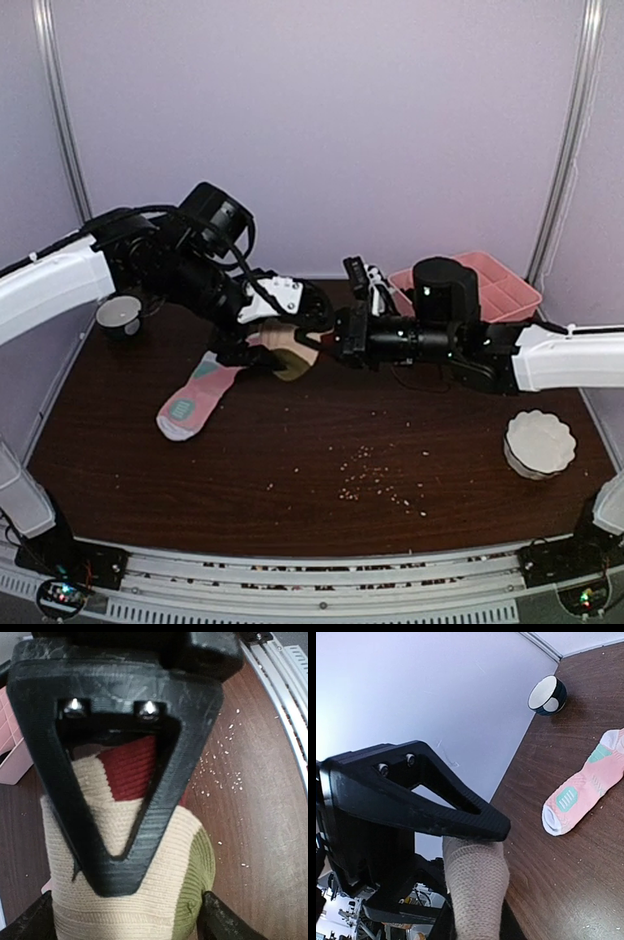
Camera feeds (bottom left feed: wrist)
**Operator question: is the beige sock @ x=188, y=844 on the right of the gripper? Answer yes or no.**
yes

